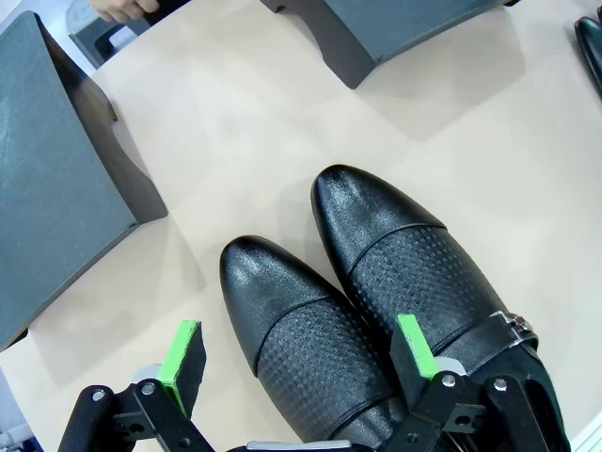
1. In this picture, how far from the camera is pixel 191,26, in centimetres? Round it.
roughly 30 centimetres
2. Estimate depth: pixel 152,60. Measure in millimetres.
roughly 300 millimetres
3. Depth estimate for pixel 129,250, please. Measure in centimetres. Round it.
roughly 28 centimetres
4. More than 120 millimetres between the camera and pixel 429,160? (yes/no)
yes
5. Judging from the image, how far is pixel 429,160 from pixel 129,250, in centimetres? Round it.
roughly 27 centimetres
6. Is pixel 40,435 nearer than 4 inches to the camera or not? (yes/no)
no
